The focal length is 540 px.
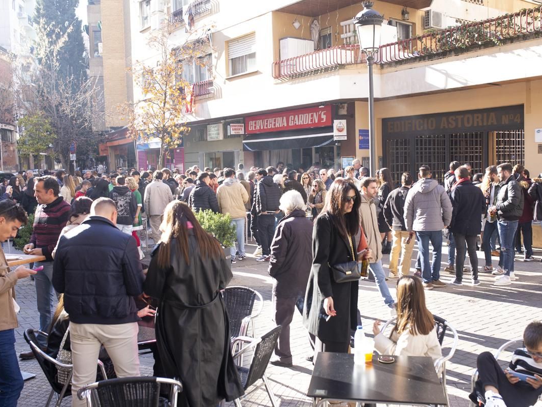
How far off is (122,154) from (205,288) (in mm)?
36705

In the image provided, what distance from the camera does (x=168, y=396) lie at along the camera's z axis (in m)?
3.63

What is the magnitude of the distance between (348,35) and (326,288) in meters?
15.7

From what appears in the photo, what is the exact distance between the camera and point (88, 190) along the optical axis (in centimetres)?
1344

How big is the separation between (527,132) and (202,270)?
1300cm

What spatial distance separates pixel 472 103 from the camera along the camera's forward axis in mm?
15714

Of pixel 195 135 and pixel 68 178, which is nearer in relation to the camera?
pixel 68 178

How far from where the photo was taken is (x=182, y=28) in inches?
959

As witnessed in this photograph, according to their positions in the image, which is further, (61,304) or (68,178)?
(68,178)

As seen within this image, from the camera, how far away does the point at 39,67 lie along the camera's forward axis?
35607 millimetres

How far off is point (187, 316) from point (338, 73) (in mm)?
14200

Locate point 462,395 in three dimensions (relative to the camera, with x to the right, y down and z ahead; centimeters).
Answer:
(177, 178, 504)

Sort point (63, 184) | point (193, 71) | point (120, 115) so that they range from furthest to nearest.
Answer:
point (120, 115) → point (193, 71) → point (63, 184)

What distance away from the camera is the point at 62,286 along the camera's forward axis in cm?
390

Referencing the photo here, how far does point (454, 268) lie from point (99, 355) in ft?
24.6

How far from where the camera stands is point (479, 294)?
28.3 feet

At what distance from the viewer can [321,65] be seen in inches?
685

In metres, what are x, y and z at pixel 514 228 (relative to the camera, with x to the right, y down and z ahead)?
(4.16, 0.42, 9.31)

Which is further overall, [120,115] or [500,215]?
[120,115]

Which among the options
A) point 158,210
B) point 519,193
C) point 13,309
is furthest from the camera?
point 158,210

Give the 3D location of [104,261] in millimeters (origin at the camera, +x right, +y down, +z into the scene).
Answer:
(-1154, 404, 3776)

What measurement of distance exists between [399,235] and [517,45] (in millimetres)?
7028

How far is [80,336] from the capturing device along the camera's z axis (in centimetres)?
387
